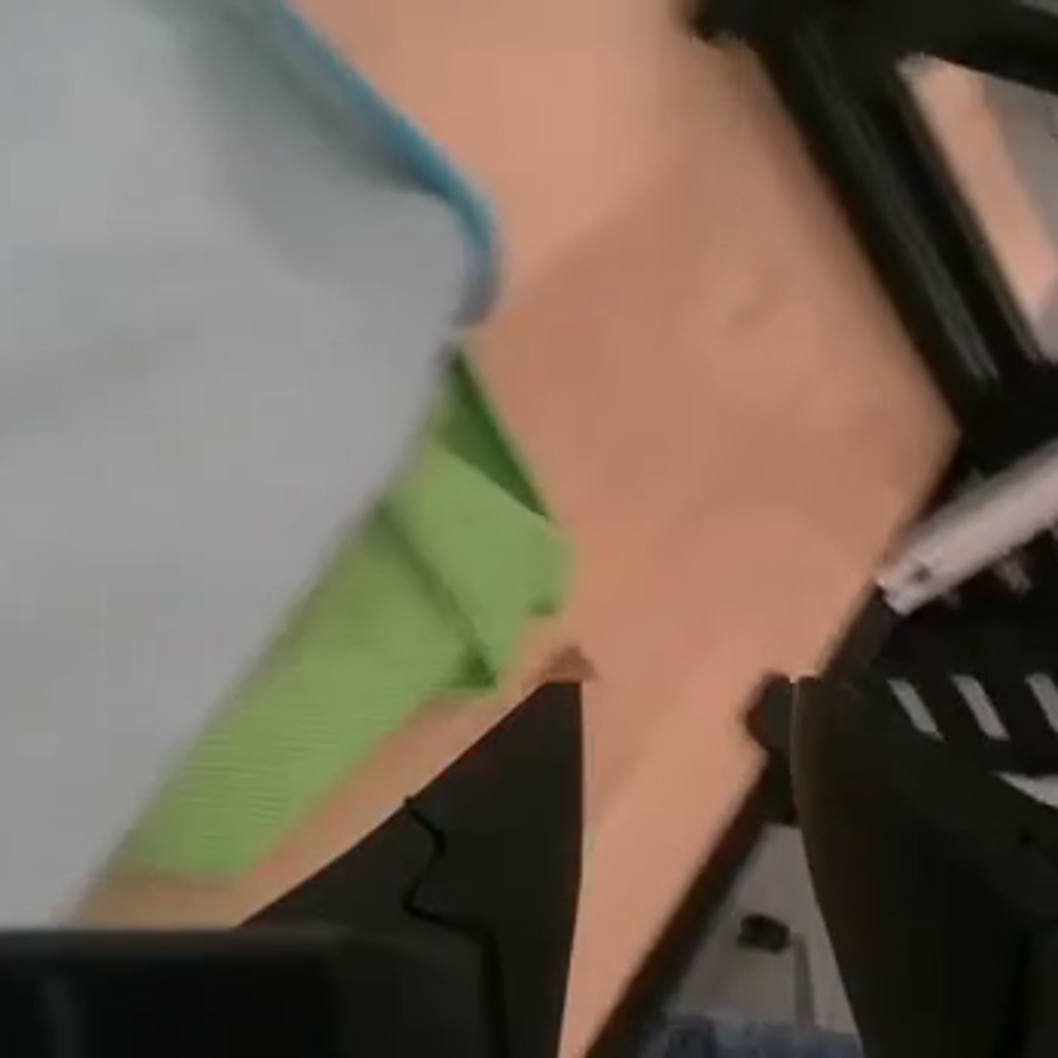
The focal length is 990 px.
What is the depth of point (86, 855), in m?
0.19
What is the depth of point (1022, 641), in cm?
53.6
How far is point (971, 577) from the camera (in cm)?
53.4
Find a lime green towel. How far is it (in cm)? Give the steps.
Pixel: (400, 635)
Edge pixels: (239, 871), (519, 464)
Size in the image = sqrt((519 - 239)^2 + (871 - 464)^2) = 494 px
Real size: about 12.9 cm
Distance = focal length * real size / size in the image = 990 * 12.9 / 494 = 25.9 cm
